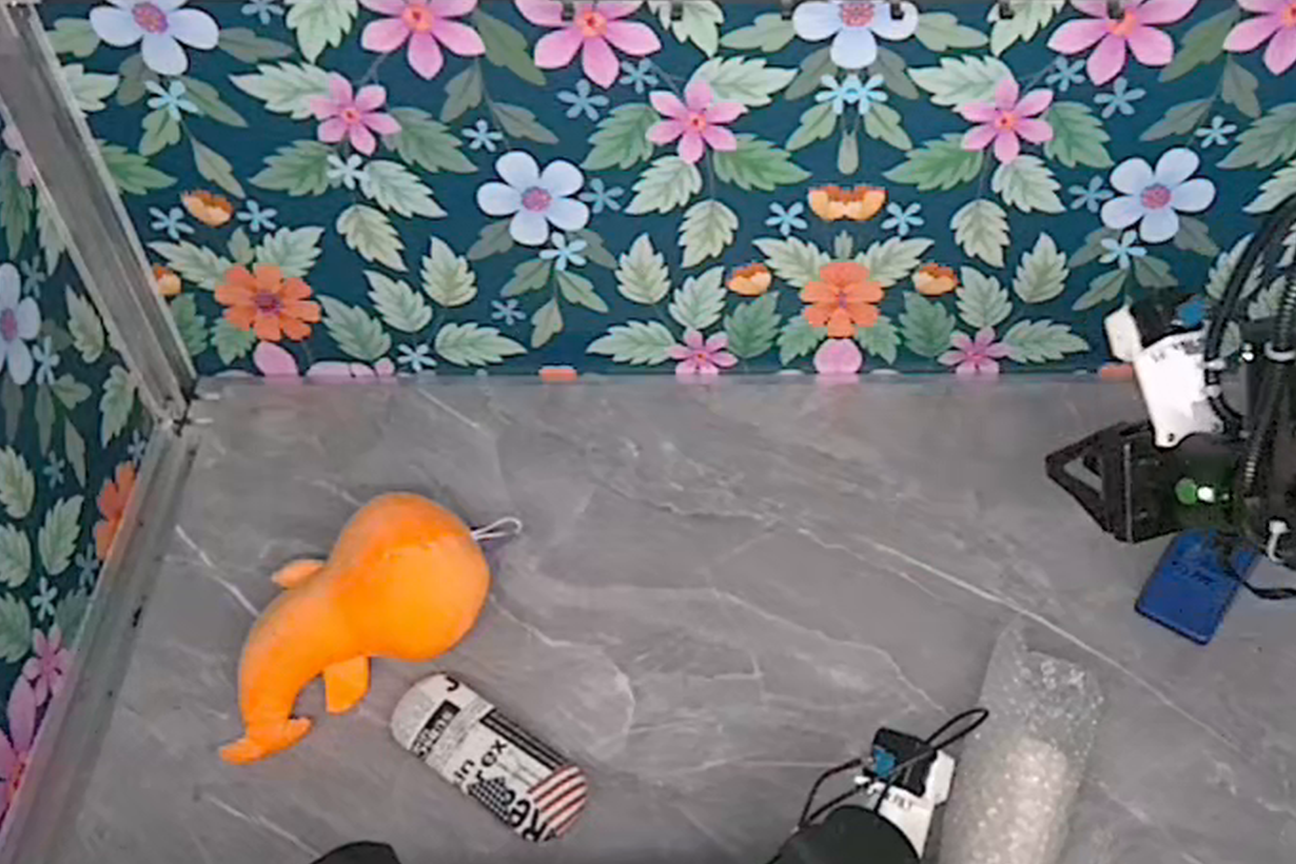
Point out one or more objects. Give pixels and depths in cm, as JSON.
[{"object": "orange whale toy", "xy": [410, 583], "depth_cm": 101.2}, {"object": "black white patterned can", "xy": [469, 743], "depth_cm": 96.7}]
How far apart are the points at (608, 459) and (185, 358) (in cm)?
40.4
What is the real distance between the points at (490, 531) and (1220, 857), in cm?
57.6
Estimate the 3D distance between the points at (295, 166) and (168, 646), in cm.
38.5
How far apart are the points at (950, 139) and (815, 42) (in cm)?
13.7
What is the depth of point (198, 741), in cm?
100.9
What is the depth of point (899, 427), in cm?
121.5
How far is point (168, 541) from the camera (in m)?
1.148
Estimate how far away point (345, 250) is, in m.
1.152
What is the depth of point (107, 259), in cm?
113.5
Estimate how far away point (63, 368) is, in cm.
111.2
